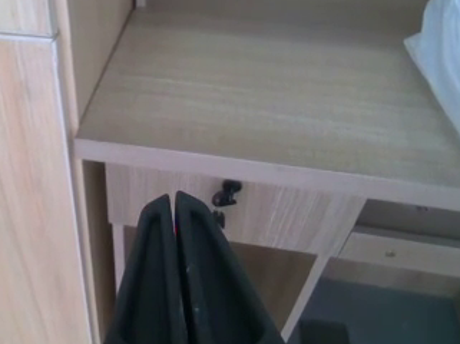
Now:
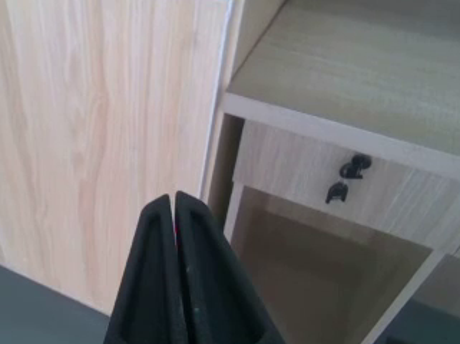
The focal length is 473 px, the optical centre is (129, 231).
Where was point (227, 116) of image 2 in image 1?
[85, 162]
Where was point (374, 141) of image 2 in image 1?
[240, 166]
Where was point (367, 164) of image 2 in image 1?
[238, 188]
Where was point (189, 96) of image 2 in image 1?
[38, 148]
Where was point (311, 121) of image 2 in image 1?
[171, 155]
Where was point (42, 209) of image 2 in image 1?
out of view
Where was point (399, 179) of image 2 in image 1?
[271, 197]
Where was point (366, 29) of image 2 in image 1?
[212, 40]
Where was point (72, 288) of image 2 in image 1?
out of view
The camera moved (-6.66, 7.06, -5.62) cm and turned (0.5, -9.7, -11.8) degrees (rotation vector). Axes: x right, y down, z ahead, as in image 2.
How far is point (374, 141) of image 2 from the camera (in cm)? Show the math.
In image 1: (240, 166)
Lens distortion: small
With the camera's turn undone = (240, 166) rotated by (-0.5, 9.7, 11.8) degrees = (340, 200)
Disparity in y = 200 − 141 = 59 px
Pixels from centre = 200 − 231 = -31 px
Depth = (focal length × move down − pixels from centre × move ahead) ÷ disparity = (473 × 7.06 − (-31) × (-5.62)) ÷ 59 = (3339.38 − 174.22) ÷ 59 = 3165.16 ÷ 59 = 53.6 cm
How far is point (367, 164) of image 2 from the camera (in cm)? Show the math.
In image 1: (238, 188)
Lens distortion: small
With the camera's turn undone = (238, 188) rotated by (-0.5, 9.7, 11.8) degrees = (333, 223)
Disparity in y = 223 − 164 = 59 px
Pixels from centre = 223 − 231 = -8 px
Depth = (focal length × move down − pixels from centre × move ahead) ÷ disparity = (473 × 7.06 − (-8) × (-5.62)) ÷ 59 = (3339.38 − 44.96) ÷ 59 = 3294.42 ÷ 59 = 55.8 cm
